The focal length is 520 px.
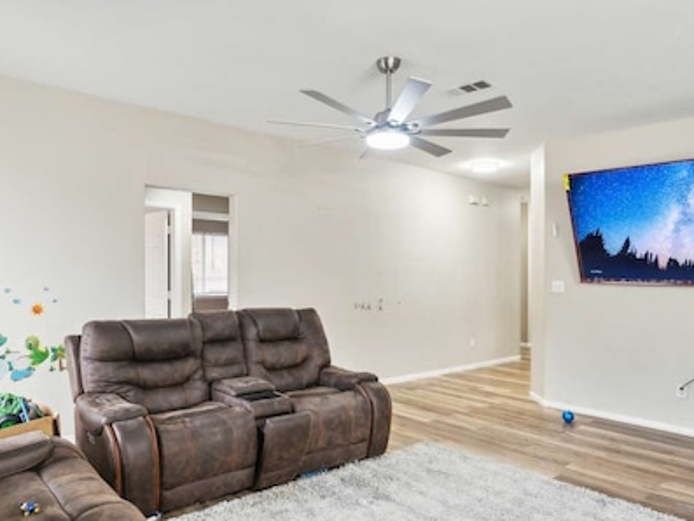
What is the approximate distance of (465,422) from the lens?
185 inches

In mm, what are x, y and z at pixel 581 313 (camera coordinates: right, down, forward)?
(2225, 518, 5277)

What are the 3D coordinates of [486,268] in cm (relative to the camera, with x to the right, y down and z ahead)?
(195, 12, 767)

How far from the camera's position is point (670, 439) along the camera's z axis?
448 cm

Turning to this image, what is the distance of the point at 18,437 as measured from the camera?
2.13 m

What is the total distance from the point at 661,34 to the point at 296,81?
84.6 inches

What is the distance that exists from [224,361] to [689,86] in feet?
12.3

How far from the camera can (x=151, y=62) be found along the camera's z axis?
327 centimetres

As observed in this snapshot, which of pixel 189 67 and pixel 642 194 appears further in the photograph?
pixel 642 194

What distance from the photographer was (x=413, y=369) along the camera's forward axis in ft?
21.3

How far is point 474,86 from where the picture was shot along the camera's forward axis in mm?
3792

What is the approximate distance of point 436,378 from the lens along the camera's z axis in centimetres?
659

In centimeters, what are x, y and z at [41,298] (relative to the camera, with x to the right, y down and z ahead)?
(-223, 27, 362)

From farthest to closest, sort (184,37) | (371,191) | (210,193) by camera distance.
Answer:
(371,191)
(210,193)
(184,37)

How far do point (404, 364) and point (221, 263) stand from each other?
3.20 m

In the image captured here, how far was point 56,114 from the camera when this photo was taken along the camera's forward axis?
12.1ft

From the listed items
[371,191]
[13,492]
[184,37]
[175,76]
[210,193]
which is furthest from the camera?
[371,191]

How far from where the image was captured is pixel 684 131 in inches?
186

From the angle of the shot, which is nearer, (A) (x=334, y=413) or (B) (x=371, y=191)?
(A) (x=334, y=413)

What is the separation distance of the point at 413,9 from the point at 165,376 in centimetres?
253

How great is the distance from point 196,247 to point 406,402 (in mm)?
3945

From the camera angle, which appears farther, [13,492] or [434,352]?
[434,352]

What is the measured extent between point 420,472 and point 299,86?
277 centimetres
